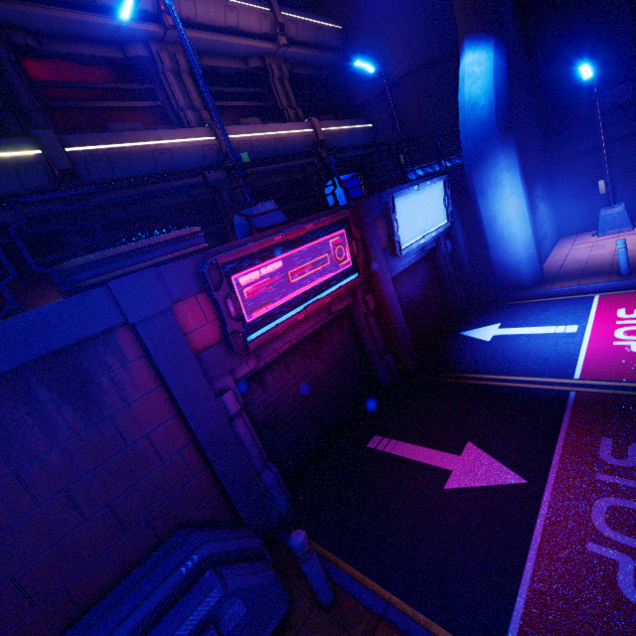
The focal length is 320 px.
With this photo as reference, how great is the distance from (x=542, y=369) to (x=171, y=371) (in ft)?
24.4

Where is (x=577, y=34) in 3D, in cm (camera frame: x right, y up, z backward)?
(1002, 1094, -1226)

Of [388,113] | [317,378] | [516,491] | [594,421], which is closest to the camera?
[516,491]

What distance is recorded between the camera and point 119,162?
8.92m

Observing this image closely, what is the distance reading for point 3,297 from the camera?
26.4ft

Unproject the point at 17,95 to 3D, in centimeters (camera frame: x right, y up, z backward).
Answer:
(-773, 571, -818)

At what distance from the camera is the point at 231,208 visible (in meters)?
12.0

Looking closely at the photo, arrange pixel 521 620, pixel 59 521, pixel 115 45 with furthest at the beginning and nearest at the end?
pixel 115 45, pixel 59 521, pixel 521 620

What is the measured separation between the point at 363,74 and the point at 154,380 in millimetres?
18534

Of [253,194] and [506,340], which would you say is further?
[253,194]

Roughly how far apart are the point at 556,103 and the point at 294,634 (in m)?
19.1

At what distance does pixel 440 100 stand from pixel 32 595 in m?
20.1

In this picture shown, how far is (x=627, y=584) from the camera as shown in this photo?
10.9ft

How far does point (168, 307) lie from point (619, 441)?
6.95 metres

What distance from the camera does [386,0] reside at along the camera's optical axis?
14422mm

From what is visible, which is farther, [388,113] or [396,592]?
[388,113]

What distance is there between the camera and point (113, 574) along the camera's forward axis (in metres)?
4.10

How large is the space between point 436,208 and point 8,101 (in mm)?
11931

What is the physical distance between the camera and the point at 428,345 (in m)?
10.1

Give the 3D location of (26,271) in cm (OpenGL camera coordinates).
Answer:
(-767, 122, -837)

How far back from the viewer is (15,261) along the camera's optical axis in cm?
824

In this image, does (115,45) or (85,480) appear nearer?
(85,480)

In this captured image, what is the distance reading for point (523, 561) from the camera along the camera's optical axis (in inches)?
151
